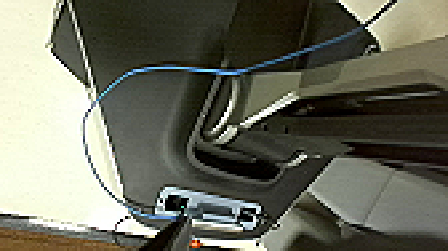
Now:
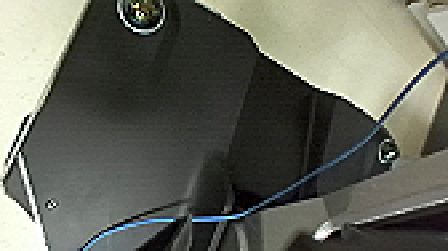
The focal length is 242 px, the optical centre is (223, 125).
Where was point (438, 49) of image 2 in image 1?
out of view
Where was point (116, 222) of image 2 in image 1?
[140, 67]
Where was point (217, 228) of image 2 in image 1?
[217, 76]
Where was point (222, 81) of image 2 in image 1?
out of view
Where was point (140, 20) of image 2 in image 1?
out of view
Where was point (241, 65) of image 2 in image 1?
out of view
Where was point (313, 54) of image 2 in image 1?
out of view
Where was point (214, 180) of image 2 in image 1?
[216, 45]
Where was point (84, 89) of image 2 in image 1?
out of view
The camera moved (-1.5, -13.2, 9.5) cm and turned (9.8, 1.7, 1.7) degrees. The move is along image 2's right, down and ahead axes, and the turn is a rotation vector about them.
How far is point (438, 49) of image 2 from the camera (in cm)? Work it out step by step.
Match in image 1: out of view, so can't triangulate
Depth ≈ 108.6 cm
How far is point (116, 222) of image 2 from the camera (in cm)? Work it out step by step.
Match in image 1: (140, 67)
Lens distortion: small
Corrected for the turn = (140, 67) rotated by (-9.8, -1.7, -1.7) degrees = (133, 112)
Disparity in y = 112 - 222 = -110 px
Pixels from centre = 112 - 125 = -13 px
Depth = (focal length · move down - pixels from centre · move ahead) / disparity = (242 · (-13.2) - (-13) · 9.5) / (-110) = (-3194.4 - (-123.5)) / (-110) = -3070.9 / (-110) = 27.9 cm
